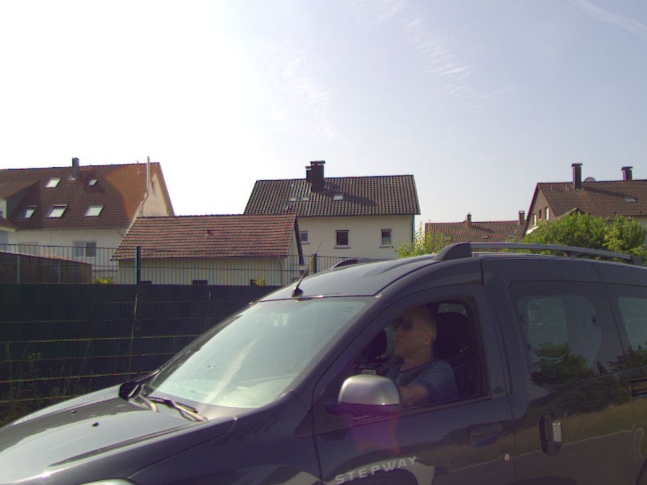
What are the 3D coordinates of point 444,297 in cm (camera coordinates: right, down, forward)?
(65, 29, 335)

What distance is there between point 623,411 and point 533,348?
548mm

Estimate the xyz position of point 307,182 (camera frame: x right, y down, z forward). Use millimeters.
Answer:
(-1350, -4530, 48981)

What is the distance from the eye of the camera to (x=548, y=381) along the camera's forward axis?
3.57 m

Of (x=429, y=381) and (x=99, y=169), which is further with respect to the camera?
(x=99, y=169)

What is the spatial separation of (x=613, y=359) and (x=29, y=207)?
50.8 meters

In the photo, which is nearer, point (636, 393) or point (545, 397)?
point (545, 397)

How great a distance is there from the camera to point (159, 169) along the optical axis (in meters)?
53.2

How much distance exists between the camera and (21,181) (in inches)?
1948

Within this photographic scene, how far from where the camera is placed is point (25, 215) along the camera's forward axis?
46.8 metres

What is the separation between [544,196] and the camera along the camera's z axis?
50778mm

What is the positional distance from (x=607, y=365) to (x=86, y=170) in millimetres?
53341

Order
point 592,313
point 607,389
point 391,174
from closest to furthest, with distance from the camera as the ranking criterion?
point 607,389 < point 592,313 < point 391,174

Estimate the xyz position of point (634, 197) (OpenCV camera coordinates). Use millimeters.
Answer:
(24098, -3208, 49560)

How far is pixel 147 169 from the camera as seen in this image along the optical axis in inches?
2004

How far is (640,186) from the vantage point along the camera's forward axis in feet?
168

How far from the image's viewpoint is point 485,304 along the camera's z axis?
3.07 metres

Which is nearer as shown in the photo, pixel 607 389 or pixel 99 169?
pixel 607 389

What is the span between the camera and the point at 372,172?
5079cm

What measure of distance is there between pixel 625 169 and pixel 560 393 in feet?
185

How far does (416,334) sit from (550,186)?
168ft

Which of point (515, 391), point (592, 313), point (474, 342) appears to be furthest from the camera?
point (592, 313)

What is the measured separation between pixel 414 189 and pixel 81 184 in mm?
27107
